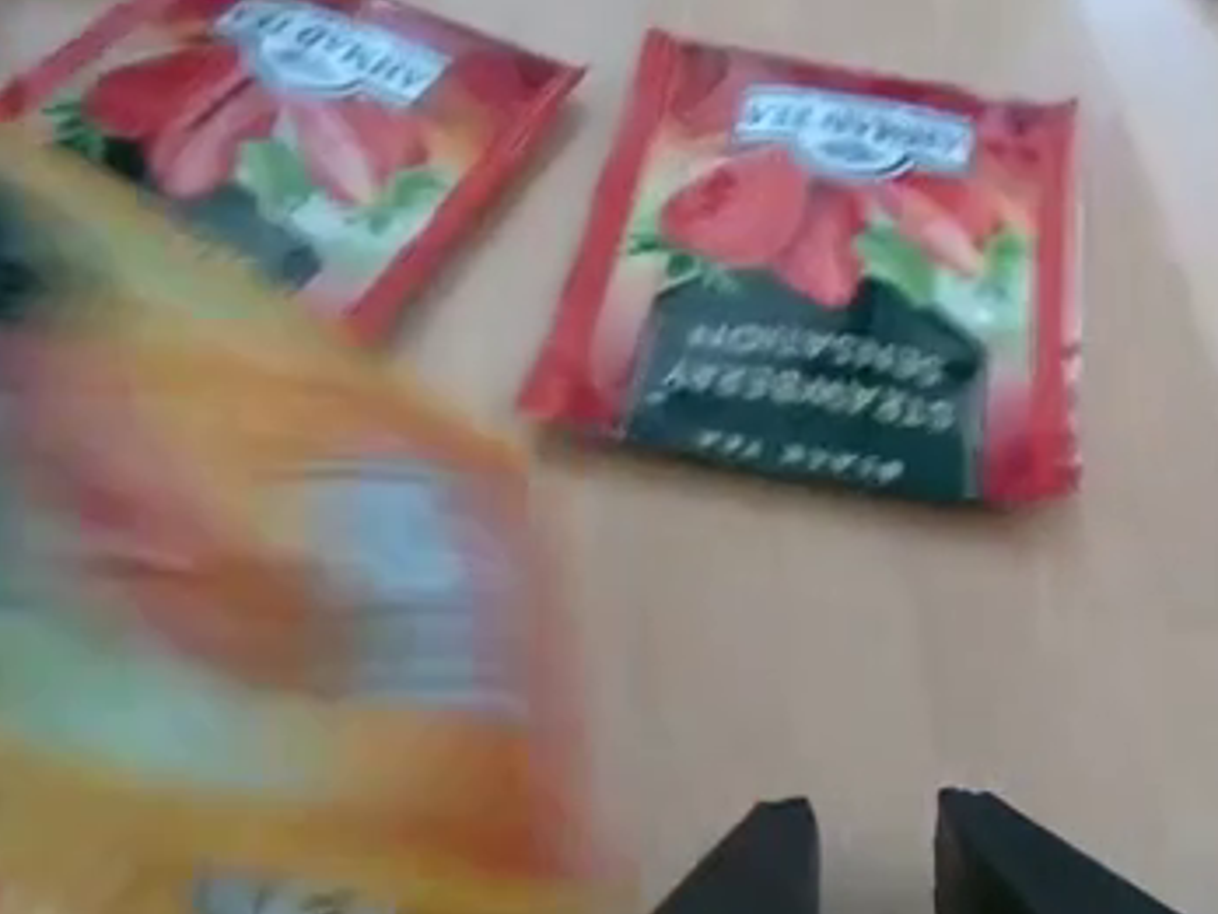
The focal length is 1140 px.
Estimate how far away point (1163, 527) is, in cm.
13.5
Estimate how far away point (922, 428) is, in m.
0.135
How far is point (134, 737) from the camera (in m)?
0.093
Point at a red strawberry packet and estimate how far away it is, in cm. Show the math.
Location: (817, 309)
Opposite edges: (586, 231), (1075, 316)
Span in pixels = √((1075 - 586)² + (316 - 231)²) = 496 px
Real span ≈ 6.5 cm
Distance = focal length × real span / span in pixels = 1140 × 6.5 / 496 = 14.9 cm
